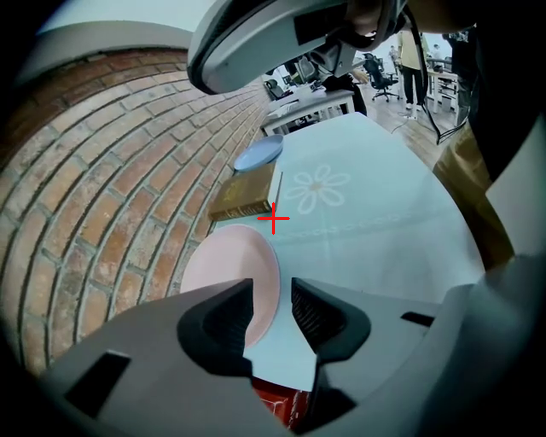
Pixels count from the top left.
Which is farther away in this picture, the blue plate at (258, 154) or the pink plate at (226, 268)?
The blue plate is further.

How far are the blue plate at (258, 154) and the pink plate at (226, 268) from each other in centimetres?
Somewhere around 53.7 centimeters.

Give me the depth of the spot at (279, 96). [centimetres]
Its depth is about 121.6 centimeters.

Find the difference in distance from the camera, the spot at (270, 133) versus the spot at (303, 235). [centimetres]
85.7 centimeters.

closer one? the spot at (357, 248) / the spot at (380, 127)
The spot at (357, 248).

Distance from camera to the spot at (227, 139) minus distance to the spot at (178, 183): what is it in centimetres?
26.2 centimeters more distance.

